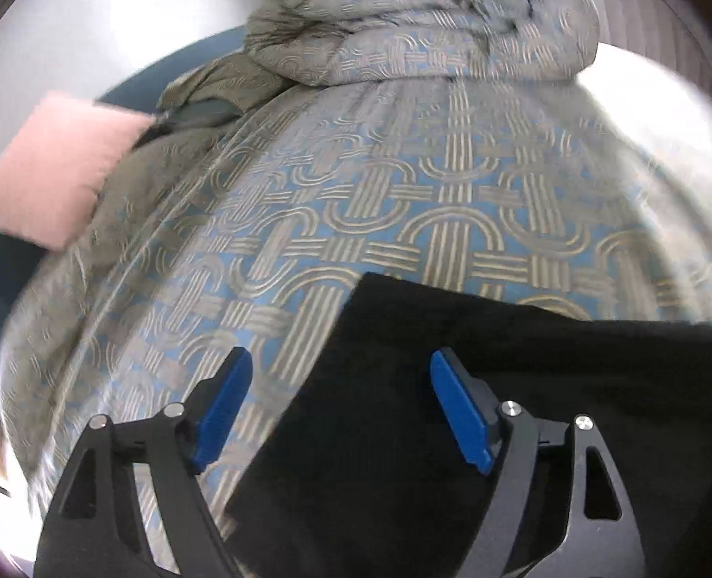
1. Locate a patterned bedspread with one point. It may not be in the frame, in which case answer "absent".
column 398, row 209
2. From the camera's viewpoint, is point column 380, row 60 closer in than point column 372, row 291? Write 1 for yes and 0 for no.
0
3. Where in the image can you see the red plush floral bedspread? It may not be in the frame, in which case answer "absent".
absent
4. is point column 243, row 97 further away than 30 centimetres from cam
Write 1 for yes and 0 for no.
1
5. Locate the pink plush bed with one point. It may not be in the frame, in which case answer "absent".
absent
